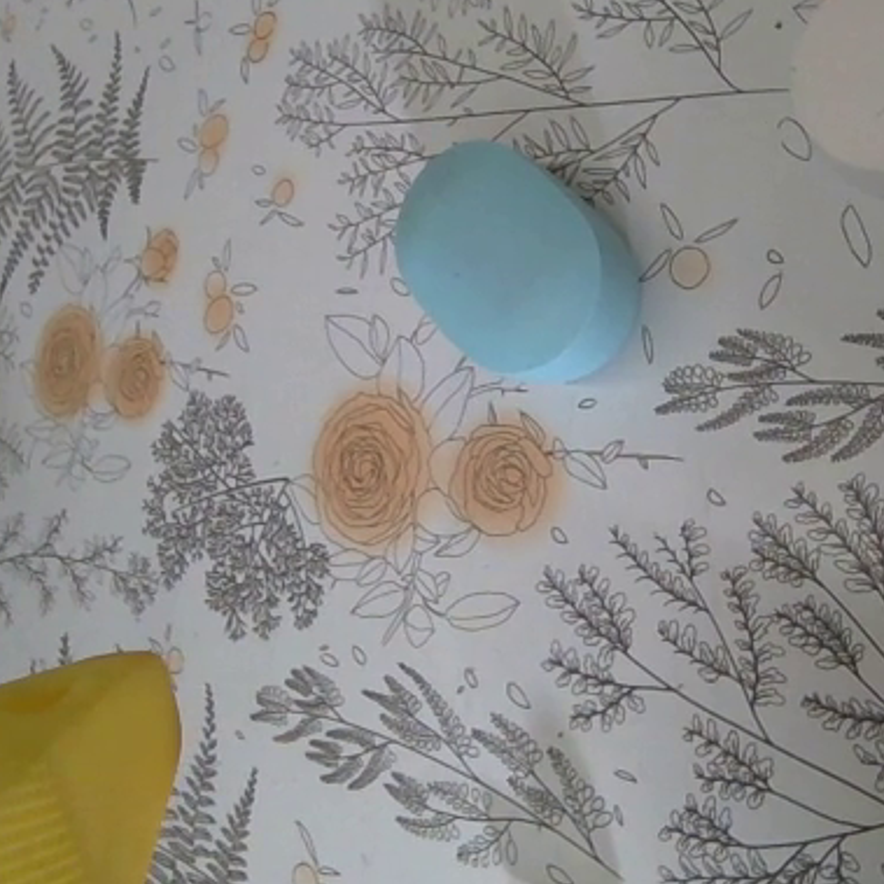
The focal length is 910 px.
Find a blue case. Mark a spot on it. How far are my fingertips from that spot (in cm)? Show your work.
Where the fingertips would meet: at (543, 693), depth ≈ 9.3 cm
Blue case: at (514, 262), depth ≈ 18.8 cm
Ahead = object depth - fingertip depth = 18.8 - 9.3 = 9.5 cm
Right of the fingertips ≈ -0.5 cm
Down from the fingertips ≈ -5.3 cm
Straight-line distance = √(ahead² + right² + down²) = √(9.5² + (-0.5)² + (-5.3)²) = 10.9 cm
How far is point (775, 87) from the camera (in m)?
0.191
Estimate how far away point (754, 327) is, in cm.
18.6
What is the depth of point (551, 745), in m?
0.197
